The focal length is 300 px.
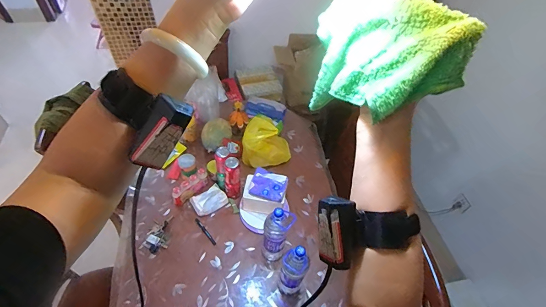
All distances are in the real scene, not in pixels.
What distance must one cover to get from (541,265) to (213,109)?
1658mm

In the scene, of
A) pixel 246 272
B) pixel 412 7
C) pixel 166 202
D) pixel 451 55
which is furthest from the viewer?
pixel 166 202

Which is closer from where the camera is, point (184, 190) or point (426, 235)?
point (184, 190)

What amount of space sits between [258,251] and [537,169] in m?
1.444

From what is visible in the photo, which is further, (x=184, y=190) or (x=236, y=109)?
(x=236, y=109)

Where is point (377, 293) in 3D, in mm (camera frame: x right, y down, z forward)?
(100, 134, 287)

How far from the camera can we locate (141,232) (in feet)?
3.851

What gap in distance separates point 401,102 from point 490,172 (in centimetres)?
181.3

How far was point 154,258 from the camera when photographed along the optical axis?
1.129 m

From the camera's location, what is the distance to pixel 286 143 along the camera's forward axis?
1.354 metres

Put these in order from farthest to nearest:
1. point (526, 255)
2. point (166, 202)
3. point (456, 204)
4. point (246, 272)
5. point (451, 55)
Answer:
point (456, 204) → point (526, 255) → point (166, 202) → point (246, 272) → point (451, 55)

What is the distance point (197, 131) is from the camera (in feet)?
4.886

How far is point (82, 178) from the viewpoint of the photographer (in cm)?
27.7

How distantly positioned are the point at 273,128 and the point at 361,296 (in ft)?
3.453

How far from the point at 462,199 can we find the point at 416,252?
1.802m

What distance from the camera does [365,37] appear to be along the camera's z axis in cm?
32.7

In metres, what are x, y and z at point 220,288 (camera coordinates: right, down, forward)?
(-0.189, 0.489, 1.083)

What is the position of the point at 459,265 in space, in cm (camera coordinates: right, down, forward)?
(104.9, 62.7, 168.4)

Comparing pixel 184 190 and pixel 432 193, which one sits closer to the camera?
pixel 184 190

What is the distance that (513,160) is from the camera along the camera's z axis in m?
1.619

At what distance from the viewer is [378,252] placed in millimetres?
292

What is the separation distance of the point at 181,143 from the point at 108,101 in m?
1.219

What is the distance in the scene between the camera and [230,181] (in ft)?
4.010
